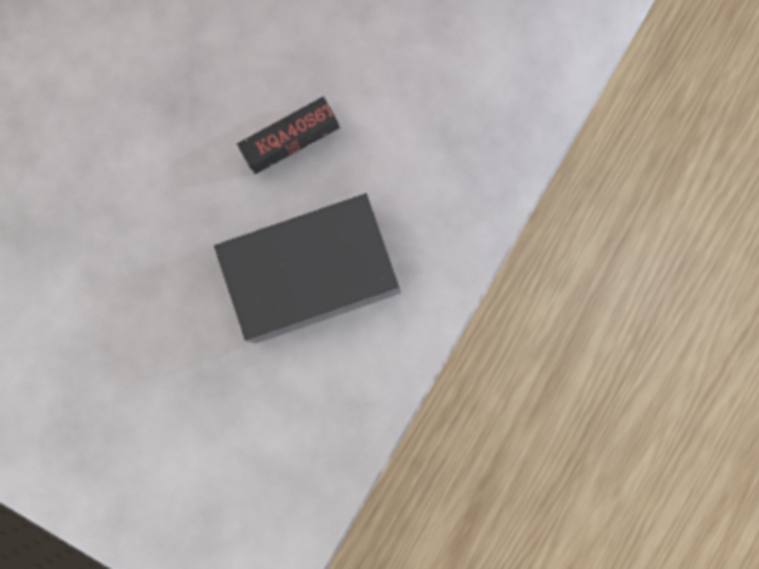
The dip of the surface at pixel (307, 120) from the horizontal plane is 1 degree.
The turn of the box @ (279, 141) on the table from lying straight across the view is 29 degrees.
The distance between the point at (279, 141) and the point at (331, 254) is 8.3 centimeters.
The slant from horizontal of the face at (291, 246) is 0 degrees.
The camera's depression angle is 84 degrees.
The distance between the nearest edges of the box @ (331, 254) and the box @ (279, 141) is 4.2 centimeters.
